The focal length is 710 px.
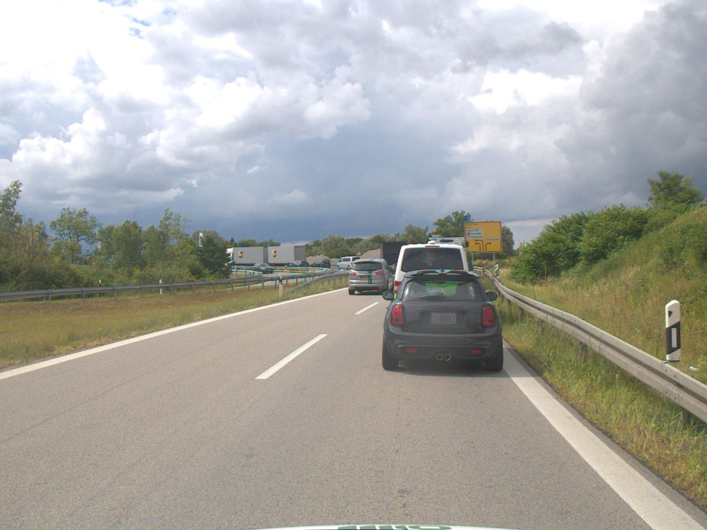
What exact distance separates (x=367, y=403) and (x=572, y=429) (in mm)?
2238

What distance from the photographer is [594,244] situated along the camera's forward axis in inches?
1872

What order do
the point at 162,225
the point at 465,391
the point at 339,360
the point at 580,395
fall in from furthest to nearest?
the point at 162,225
the point at 339,360
the point at 465,391
the point at 580,395

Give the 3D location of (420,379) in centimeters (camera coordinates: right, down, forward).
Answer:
(91, 148, 971)

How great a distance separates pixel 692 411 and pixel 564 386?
235cm

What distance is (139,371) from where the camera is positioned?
1022cm

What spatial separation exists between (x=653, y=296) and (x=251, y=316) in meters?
12.3

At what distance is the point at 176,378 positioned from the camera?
961 centimetres

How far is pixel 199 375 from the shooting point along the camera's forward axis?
9.89 meters

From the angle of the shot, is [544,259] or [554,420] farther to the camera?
[544,259]

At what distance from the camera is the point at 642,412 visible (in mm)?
6949

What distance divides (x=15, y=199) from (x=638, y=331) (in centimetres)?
6207

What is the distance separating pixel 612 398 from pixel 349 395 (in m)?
2.90

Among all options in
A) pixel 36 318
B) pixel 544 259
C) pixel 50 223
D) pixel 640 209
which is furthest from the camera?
pixel 50 223

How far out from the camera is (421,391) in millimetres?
8630

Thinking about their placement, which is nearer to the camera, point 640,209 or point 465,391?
point 465,391

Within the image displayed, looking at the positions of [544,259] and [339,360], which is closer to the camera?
[339,360]

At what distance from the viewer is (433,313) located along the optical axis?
10.0 meters

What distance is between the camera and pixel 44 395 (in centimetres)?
836

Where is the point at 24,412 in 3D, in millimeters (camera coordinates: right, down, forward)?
(-3361, 1436, 7323)

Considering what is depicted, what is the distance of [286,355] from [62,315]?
96.9 ft

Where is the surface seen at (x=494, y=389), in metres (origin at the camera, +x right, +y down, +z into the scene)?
(1.73, 1.46, 8.76)

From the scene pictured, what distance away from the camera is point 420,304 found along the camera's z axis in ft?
32.8
